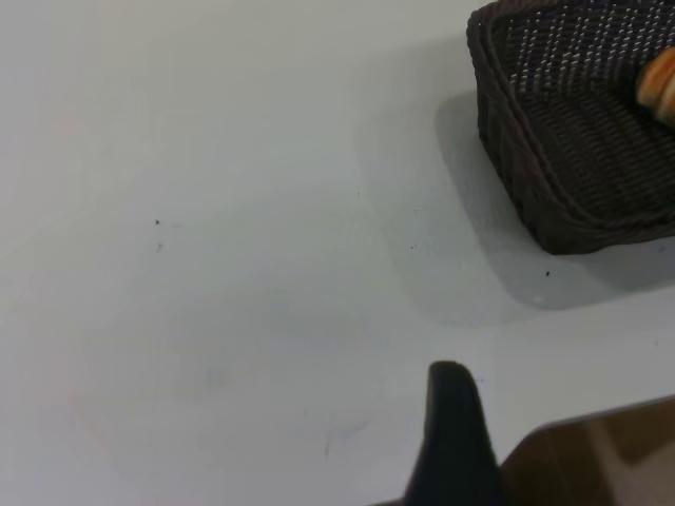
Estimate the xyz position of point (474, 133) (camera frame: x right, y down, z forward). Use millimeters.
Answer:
(106, -105, 532)

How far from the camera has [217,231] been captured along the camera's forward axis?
1.616 feet

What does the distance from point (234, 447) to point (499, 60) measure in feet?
1.105

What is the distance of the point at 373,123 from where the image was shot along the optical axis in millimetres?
539

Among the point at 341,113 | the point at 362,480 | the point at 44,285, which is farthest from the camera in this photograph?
the point at 341,113

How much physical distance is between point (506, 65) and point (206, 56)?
26.0 cm

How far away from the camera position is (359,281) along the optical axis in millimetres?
471

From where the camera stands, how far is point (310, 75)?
56.4cm

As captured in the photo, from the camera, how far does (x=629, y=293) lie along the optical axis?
0.463 metres

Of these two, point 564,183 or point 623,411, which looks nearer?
point 623,411

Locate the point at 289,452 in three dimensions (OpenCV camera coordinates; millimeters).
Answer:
(-35, 123, 415)

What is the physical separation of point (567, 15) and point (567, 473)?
1.044 feet

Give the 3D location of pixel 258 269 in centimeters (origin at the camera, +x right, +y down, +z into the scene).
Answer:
(-6.4, 0.6, 47.7)

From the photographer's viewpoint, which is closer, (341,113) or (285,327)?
(285,327)

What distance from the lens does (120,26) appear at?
1.944ft

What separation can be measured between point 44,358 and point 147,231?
0.378 ft

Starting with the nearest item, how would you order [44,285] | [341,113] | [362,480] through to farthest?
1. [362,480]
2. [44,285]
3. [341,113]

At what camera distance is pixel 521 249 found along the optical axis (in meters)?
0.481

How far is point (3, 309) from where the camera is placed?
465 millimetres

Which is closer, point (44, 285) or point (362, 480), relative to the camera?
point (362, 480)

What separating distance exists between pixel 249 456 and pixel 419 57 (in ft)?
1.203

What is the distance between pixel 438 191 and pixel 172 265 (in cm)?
21.1

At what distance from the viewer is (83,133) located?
53.7 cm
